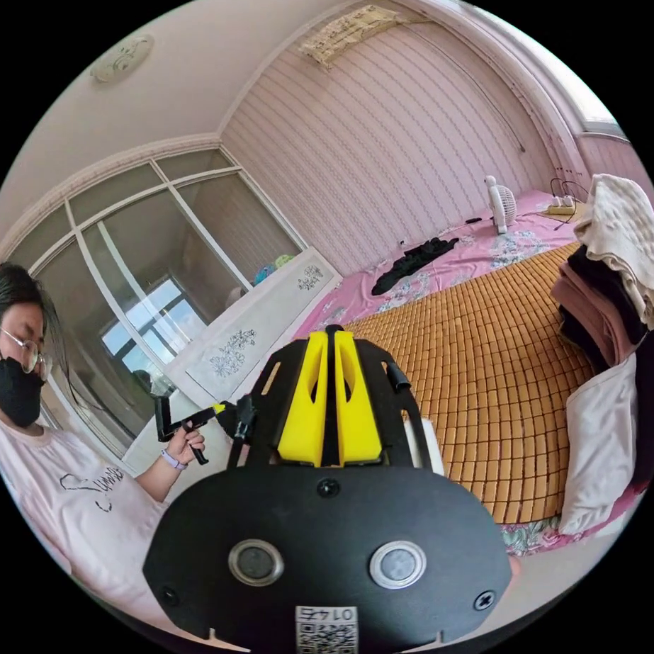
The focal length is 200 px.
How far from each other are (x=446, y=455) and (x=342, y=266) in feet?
7.195

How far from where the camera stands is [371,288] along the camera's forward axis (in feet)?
5.041

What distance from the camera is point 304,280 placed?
2025mm

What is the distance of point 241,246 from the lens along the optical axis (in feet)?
6.058

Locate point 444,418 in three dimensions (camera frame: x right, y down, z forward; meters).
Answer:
(0.318, 0.244, 0.446)

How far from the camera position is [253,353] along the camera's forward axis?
1461 mm

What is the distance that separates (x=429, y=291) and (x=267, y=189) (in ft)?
6.922

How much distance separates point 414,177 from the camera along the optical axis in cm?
135.3

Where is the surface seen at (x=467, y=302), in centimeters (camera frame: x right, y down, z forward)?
(58.7, -10.4, 70.8)

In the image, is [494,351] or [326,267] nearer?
[494,351]

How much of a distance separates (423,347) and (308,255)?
1802mm

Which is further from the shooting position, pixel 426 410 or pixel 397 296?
pixel 397 296

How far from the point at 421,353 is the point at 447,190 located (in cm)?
157.8

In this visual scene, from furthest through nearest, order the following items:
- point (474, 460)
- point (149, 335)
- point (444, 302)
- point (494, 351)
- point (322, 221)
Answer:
1. point (322, 221)
2. point (149, 335)
3. point (444, 302)
4. point (494, 351)
5. point (474, 460)

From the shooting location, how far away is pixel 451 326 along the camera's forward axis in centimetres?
68.2

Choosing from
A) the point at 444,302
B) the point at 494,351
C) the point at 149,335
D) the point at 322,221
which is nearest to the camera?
the point at 494,351

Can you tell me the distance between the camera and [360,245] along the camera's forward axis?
80.17 inches

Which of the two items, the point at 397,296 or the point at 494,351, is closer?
the point at 494,351

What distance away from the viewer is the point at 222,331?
4.490 feet

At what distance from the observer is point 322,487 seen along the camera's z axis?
0.044 meters

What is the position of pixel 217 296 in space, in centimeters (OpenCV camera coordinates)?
(-96.4, -27.2, 157.8)

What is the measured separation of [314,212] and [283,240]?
484 mm

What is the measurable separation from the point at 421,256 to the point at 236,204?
6.394 feet
